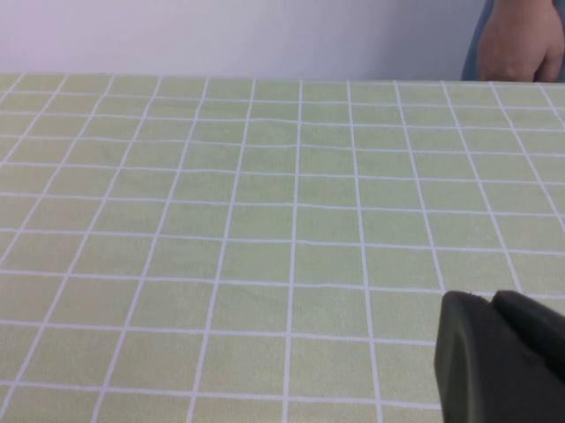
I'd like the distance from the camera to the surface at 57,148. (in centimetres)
47.7 cm.
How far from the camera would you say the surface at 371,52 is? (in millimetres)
Roughly 741 mm.
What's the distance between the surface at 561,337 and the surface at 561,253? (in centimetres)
They're about 31.9 cm apart.
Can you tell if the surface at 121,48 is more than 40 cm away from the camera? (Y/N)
Y
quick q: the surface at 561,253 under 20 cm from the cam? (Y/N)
N
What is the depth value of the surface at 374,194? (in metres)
It's roughly 0.424 m from the lens.
